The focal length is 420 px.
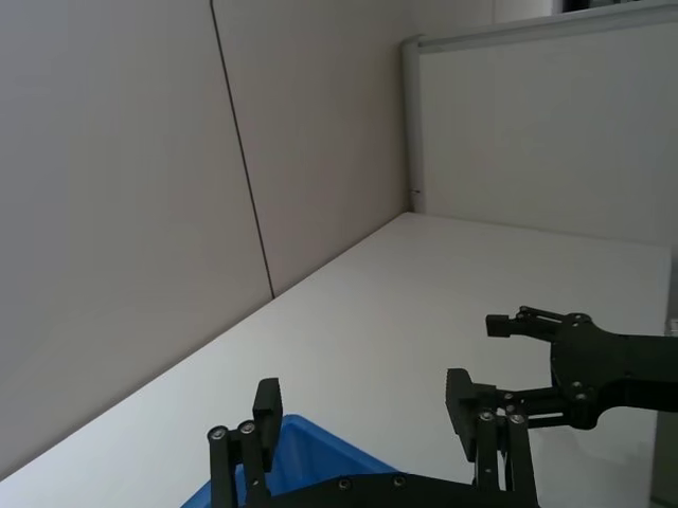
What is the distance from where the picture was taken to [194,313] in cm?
54.9

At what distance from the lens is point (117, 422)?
1.445 feet

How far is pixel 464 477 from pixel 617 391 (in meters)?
0.173

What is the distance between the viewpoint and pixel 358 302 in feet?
2.038

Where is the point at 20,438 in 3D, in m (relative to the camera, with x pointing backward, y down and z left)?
(-0.402, 0.186, 0.311)

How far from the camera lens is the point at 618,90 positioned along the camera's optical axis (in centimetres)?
63.7

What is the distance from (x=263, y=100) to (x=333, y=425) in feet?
1.421

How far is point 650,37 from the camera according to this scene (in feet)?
1.944

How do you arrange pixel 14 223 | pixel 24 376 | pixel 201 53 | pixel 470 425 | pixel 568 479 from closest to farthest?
pixel 470 425 → pixel 568 479 → pixel 14 223 → pixel 24 376 → pixel 201 53

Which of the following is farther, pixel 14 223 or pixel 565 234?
pixel 565 234

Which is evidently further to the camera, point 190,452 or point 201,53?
point 201,53

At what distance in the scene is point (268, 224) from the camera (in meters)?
0.635

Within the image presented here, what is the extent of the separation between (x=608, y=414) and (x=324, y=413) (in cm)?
27.7

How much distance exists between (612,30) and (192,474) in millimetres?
794

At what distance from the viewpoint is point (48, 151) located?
1.269ft

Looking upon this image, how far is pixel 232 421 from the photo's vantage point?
1.412ft

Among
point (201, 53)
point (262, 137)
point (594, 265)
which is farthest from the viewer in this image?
point (594, 265)

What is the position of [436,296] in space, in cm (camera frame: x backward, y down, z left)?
(-62.1, 7.3, -14.3)

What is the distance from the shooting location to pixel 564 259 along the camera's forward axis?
2.229ft

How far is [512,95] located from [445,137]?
14.7cm

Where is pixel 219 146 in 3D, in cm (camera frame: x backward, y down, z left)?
(-54.1, -13.2, 15.7)

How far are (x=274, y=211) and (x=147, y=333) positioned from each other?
25.1cm

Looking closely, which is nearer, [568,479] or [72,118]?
[568,479]
